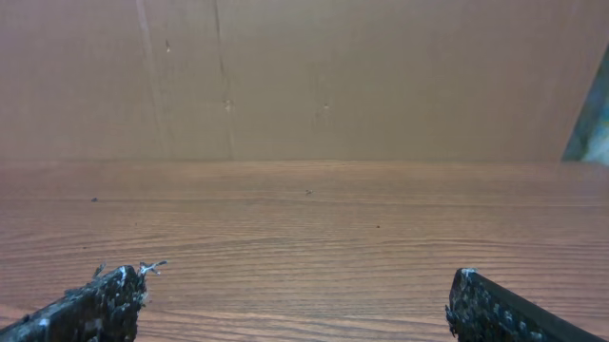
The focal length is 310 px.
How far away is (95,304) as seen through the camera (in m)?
0.071

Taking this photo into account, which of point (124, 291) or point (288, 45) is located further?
point (288, 45)

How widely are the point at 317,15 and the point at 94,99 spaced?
18.27 inches

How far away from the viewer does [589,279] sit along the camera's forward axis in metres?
0.330

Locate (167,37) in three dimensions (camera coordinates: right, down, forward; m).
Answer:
(-0.243, -0.239, 0.556)

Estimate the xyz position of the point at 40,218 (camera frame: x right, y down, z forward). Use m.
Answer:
(-0.395, 0.074, 0.462)

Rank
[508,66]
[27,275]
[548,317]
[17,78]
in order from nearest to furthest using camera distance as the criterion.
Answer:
[548,317]
[27,275]
[508,66]
[17,78]

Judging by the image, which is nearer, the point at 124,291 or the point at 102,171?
the point at 124,291

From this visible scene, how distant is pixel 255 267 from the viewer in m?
0.359

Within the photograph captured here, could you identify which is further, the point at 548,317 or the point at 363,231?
the point at 363,231

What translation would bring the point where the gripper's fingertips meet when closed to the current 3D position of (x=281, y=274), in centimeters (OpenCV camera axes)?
(-2.3, 8.3, 25.4)

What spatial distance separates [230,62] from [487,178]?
51.0 cm

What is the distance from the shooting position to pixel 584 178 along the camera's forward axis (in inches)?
21.29

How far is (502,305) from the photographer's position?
0.072 m

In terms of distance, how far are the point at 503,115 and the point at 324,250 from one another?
451 millimetres

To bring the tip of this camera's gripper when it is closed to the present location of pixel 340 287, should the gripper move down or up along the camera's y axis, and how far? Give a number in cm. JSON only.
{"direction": "down", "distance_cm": 9.1}

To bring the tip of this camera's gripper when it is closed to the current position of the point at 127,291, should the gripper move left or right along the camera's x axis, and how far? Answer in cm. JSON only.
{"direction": "left", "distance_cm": 4.7}

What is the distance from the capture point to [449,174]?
1.850 feet

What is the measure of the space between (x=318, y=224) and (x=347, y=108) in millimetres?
258

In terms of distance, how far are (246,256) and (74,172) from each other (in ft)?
1.515

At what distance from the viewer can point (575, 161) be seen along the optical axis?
603 millimetres

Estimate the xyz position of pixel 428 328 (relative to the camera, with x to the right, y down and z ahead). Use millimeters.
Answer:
(117, 146, 282)

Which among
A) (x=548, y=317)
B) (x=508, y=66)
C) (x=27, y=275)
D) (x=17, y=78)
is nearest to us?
(x=548, y=317)

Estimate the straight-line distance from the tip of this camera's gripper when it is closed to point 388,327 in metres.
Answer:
0.234

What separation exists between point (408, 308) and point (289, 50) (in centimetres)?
45.0

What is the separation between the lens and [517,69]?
543 mm

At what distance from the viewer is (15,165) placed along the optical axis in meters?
0.646
